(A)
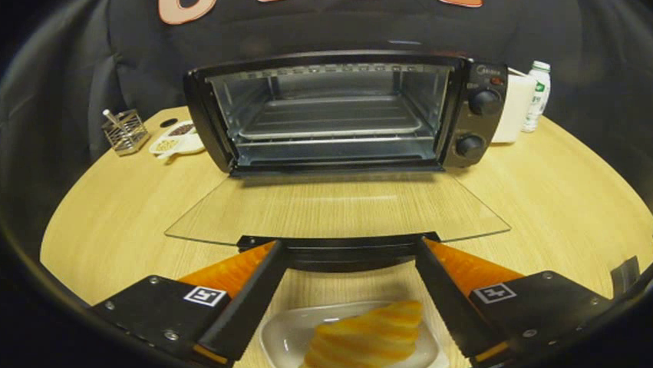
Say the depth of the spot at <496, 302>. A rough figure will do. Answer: The spot at <496, 302> appears at a camera distance of 0.07 m.
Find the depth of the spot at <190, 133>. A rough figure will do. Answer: Looking through the camera, the spot at <190, 133> is about 0.54 m away.
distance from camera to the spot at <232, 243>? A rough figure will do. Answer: Looking through the camera, the spot at <232, 243> is about 0.27 m away.
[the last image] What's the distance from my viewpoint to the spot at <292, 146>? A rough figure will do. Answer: The camera sees the spot at <292, 146> at a depth of 0.33 m.
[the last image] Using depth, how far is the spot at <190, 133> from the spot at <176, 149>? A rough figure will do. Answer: The spot at <176, 149> lies at a distance from the spot at <190, 133> of about 0.09 m.
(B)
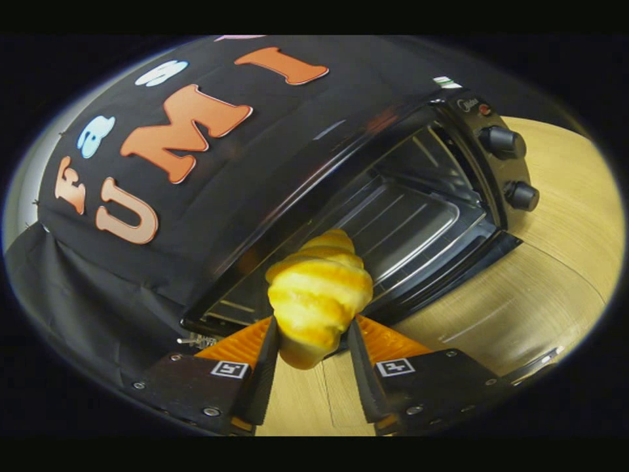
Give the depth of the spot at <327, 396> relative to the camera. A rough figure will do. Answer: The distance from the camera to the spot at <327, 396> is 0.20 m.
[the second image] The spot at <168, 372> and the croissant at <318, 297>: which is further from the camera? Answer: Between the spot at <168, 372> and the croissant at <318, 297>, the object deeper in the scene is the croissant at <318, 297>.
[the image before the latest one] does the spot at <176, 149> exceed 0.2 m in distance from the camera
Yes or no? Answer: yes
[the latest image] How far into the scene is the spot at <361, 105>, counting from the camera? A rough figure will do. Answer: The spot at <361, 105> lies at roughly 0.52 m from the camera.
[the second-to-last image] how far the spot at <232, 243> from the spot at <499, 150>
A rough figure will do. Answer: The estimated distance from the spot at <499, 150> to the spot at <232, 243> is 0.46 m.
